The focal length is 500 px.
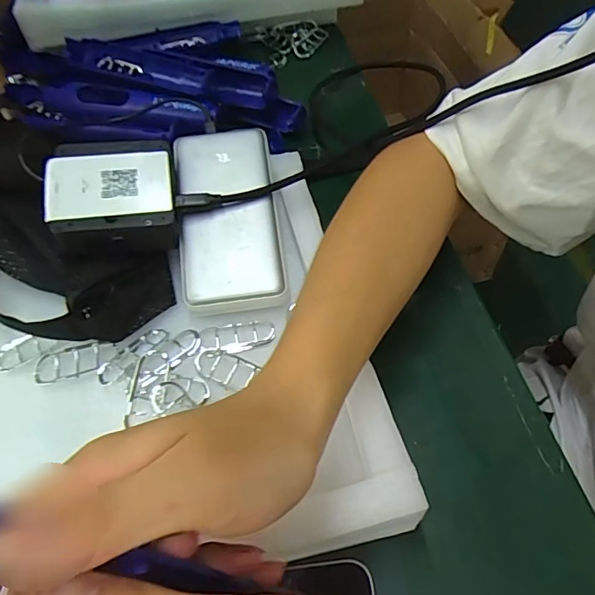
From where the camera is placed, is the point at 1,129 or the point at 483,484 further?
the point at 1,129

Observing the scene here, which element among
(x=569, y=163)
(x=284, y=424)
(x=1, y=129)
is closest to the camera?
(x=284, y=424)

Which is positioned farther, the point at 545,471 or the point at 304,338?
the point at 545,471

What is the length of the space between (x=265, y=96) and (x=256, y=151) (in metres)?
0.12

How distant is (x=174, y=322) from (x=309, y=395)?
0.516 feet

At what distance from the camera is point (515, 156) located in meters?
0.30

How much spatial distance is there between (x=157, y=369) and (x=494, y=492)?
21.9 cm

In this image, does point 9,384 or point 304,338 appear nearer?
point 304,338

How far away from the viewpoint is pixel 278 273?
13.36 inches

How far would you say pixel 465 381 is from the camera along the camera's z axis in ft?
1.10

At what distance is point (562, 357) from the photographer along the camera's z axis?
20.24 inches

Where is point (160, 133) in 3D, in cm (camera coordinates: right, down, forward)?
(-11.6, -13.9, 41.9)

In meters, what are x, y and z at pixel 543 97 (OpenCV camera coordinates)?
(0.136, -0.111, 0.274)

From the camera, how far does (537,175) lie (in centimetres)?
29.7

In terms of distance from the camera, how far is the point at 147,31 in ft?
1.79

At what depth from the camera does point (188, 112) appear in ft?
1.51

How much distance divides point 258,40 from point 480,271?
0.52 meters

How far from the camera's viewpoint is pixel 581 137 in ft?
0.89

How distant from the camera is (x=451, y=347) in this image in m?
0.35

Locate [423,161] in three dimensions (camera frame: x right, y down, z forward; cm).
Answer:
(8.4, -9.1, 33.2)

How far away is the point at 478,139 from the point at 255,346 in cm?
19.4

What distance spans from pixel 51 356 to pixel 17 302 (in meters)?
0.07

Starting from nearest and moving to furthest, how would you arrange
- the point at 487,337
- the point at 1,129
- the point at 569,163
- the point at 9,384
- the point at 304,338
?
the point at 304,338, the point at 569,163, the point at 9,384, the point at 487,337, the point at 1,129
